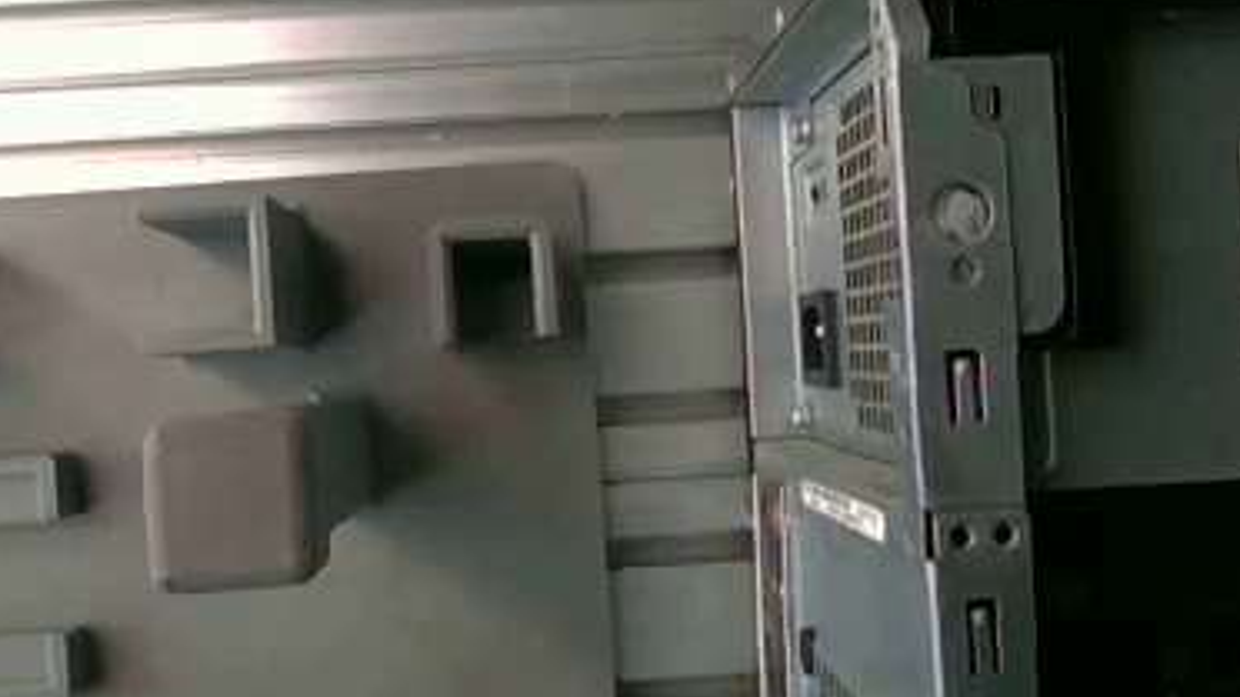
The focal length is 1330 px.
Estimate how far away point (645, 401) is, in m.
0.372
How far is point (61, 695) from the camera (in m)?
0.347
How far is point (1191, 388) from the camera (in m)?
0.215
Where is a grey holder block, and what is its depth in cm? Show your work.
Position in the image: (248, 491)
Edge pixels: (252, 412), (266, 585)
Span in pixels = √((266 - 252)² + (585 - 412)²) = 174 px
Physical span ≈ 2.9 cm
Distance from the camera = focal length · physical span / span in pixels = 1330 · 2.9 / 174 = 22.2 cm
